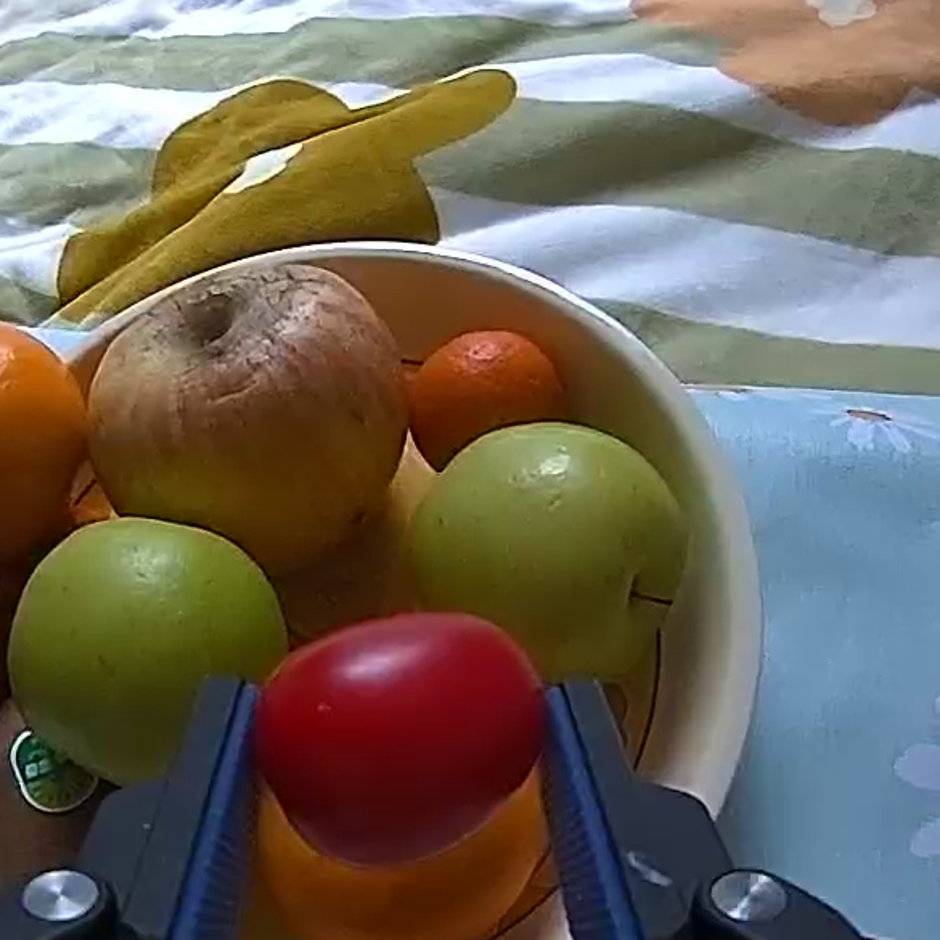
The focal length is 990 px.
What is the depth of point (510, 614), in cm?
18.2
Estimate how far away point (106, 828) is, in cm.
9.0
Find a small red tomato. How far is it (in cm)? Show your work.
Pixel: (394, 731)
Edge pixels: (274, 797), (532, 669)
Size in the image = √((532 - 274)² + (797 - 669)²) = 288 px
Actual size ≈ 3.4 cm
Distance from the camera = focal length × actual size / size in the image = 990 × 3.4 / 288 = 11.7 cm
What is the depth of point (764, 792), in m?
0.195
